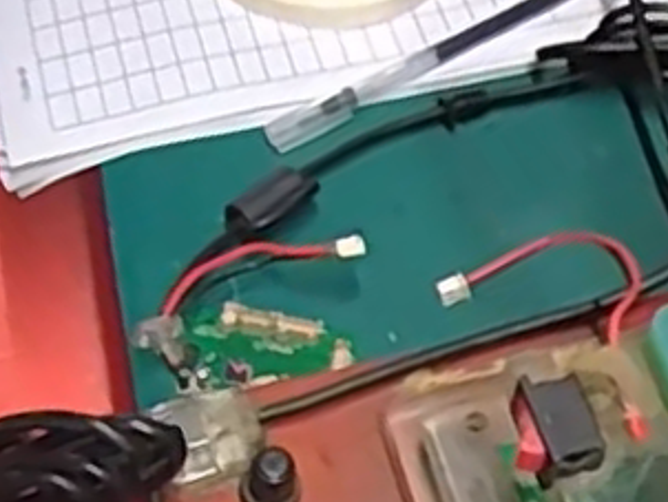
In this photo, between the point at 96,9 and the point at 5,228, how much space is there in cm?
16.6

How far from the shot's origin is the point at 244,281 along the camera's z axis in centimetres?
46.9

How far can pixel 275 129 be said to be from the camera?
51.0 cm

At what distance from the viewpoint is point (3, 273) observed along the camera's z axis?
65.7 cm

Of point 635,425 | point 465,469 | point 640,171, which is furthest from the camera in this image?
point 640,171

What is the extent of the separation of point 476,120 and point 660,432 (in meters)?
0.239

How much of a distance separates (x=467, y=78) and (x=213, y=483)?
233 millimetres

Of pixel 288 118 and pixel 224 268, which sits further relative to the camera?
pixel 288 118

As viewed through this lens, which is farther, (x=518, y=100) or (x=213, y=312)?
(x=518, y=100)

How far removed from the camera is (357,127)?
510 mm

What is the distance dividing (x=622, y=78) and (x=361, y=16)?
0.105 m

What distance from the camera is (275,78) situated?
52.0 cm

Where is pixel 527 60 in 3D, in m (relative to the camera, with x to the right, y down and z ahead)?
(0.076, -0.074, 0.528)

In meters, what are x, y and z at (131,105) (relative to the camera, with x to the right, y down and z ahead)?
(-0.079, -0.057, 0.512)

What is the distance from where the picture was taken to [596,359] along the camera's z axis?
29.9cm

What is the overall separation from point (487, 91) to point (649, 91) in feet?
0.198

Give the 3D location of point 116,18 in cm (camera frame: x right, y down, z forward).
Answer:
(-8.8, -9.4, 53.5)

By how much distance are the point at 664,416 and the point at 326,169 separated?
0.750 ft

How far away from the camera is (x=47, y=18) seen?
536 mm

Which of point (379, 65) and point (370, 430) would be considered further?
point (379, 65)

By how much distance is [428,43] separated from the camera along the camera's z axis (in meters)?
0.534

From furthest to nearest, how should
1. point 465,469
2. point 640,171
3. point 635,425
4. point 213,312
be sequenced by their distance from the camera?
point 640,171, point 213,312, point 465,469, point 635,425

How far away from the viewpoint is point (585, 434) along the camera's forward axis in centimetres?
27.9
